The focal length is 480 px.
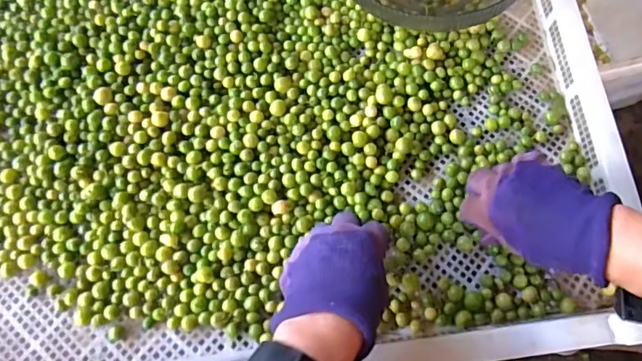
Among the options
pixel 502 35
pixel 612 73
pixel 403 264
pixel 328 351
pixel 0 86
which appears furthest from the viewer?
pixel 612 73

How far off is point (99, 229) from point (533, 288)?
0.428m

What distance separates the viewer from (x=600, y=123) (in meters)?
0.454

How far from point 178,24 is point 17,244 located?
27.4 cm

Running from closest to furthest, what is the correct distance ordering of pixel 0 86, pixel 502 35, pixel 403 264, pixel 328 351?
pixel 328 351 < pixel 403 264 < pixel 502 35 < pixel 0 86

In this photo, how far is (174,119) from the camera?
536 mm

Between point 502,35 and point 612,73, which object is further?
point 612,73

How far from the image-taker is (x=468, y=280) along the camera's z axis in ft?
1.536

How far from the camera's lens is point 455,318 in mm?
452

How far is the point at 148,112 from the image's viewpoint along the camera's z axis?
1.777ft

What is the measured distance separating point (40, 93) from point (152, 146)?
14.7 cm

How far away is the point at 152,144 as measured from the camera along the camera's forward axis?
531 mm

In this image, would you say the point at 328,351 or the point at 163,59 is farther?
the point at 163,59

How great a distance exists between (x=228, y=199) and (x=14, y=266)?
0.210m

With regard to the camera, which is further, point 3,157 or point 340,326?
point 3,157

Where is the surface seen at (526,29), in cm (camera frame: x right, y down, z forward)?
(24.4, -17.8, 52.8)

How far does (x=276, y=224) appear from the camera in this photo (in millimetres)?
496

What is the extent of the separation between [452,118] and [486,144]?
1.82 inches

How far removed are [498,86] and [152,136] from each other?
37.4cm

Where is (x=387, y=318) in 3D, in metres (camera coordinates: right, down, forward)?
(0.064, 0.127, 0.462)

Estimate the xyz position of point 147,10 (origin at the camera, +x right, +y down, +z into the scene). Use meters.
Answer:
(-0.198, -0.199, 0.574)

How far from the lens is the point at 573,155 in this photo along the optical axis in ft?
1.559

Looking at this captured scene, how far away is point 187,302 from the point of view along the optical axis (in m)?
0.490
